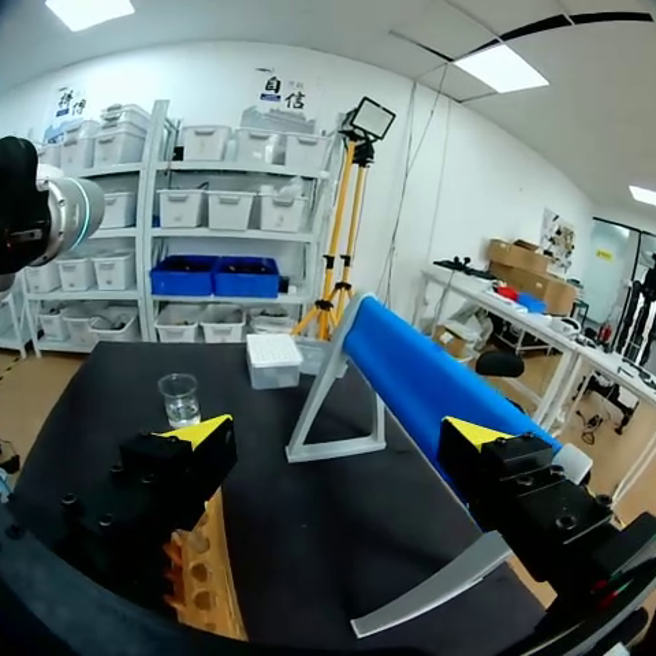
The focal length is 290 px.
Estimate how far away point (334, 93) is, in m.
1.884
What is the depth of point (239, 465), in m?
0.375
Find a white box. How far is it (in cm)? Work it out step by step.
Pixel: (275, 358)
Opposite edges: (248, 362), (303, 359)
Size in the image = sqrt((303 - 248)^2 + (362 - 359)^2) = 55 px
Physical size ≈ 11.1 cm
Distance from the camera = focal length * physical size / size in the image = 290 * 11.1 / 55 = 58.5 cm
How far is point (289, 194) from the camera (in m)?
1.514
